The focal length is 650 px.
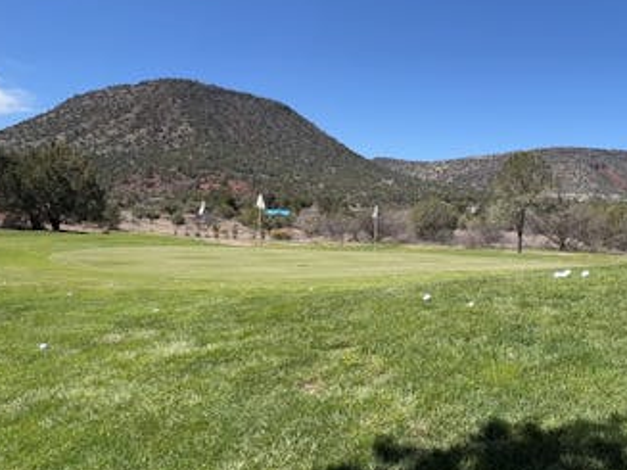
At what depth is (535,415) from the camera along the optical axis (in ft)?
16.0

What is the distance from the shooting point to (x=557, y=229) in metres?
50.8

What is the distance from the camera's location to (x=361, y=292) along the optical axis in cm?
1066

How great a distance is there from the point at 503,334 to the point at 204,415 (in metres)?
3.20

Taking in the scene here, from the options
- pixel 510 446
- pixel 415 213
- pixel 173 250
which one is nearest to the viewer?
pixel 510 446

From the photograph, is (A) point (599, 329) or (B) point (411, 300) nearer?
(A) point (599, 329)

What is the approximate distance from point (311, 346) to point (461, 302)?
2.35m

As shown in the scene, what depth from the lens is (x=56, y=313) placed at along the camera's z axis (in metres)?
11.3

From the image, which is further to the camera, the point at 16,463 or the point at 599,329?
the point at 599,329

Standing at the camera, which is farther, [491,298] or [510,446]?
[491,298]

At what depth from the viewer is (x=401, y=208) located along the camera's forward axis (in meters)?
66.8

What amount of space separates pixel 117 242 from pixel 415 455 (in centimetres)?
3885

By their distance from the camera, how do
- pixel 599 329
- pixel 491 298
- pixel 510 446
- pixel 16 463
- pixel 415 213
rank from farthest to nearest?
pixel 415 213 > pixel 491 298 > pixel 599 329 > pixel 16 463 > pixel 510 446

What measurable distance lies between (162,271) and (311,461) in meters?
15.6

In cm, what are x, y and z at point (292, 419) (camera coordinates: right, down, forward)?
(-16, 151, 539)

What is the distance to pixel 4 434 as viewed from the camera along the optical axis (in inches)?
234

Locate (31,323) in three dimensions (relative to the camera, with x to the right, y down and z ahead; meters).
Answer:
(-4.34, 1.37, 10.64)

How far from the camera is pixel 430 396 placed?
548 cm

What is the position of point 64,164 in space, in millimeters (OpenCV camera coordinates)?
(-24107, -6928, 66343)

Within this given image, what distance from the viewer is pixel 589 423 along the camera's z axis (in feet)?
15.2

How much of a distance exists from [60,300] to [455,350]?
362 inches

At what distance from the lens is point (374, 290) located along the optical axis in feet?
35.5

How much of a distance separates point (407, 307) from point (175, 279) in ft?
33.5
